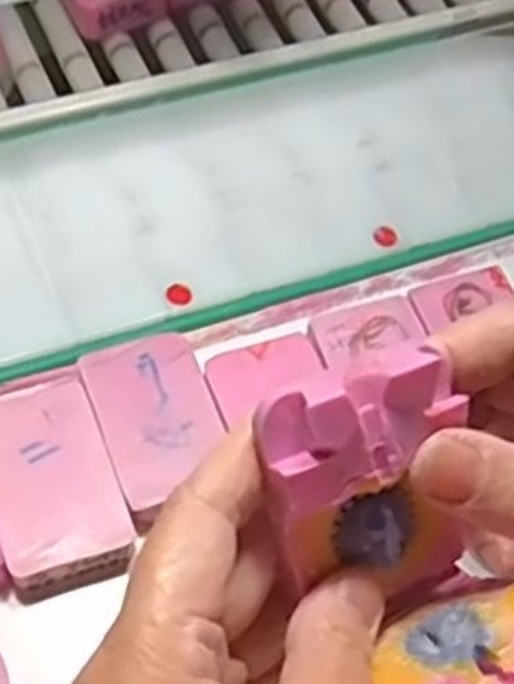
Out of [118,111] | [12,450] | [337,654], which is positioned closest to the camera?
[337,654]

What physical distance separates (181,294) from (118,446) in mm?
78

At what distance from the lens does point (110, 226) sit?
1.364 feet

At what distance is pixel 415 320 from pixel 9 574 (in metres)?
0.187

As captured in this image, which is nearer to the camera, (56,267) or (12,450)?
(12,450)

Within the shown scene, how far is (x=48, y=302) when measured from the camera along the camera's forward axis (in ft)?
1.279

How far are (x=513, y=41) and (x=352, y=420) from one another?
1.219ft

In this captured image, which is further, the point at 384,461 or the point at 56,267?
the point at 56,267

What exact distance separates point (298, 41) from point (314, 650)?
0.376 meters

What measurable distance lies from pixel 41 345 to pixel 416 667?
0.228 meters

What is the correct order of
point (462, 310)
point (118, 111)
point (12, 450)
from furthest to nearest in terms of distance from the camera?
point (118, 111)
point (462, 310)
point (12, 450)

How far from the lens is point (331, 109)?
0.462 meters

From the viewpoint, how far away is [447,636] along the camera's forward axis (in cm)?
21.5

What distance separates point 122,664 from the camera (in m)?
0.174

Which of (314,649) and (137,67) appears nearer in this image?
(314,649)

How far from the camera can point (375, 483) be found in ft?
0.679

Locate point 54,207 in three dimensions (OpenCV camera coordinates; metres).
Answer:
(-0.086, -0.056, 0.418)

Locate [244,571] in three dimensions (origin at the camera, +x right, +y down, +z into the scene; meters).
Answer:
(-0.003, 0.052, 0.210)

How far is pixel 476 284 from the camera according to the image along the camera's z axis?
0.402 meters

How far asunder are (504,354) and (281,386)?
0.486ft

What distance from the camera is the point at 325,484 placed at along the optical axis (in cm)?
20.2

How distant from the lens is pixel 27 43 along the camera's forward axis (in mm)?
478

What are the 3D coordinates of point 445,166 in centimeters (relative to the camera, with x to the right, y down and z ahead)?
(8.7, -7.9, 45.7)
